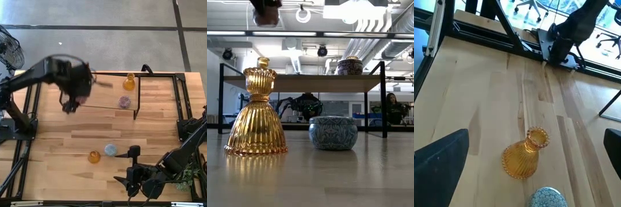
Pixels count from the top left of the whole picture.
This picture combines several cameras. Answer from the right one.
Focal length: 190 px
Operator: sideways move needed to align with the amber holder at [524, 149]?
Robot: 0.8 cm to the left
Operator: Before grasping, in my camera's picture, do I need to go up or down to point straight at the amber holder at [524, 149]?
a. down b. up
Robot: a. down
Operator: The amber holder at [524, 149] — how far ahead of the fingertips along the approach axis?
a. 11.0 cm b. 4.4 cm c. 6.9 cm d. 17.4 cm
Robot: d. 17.4 cm
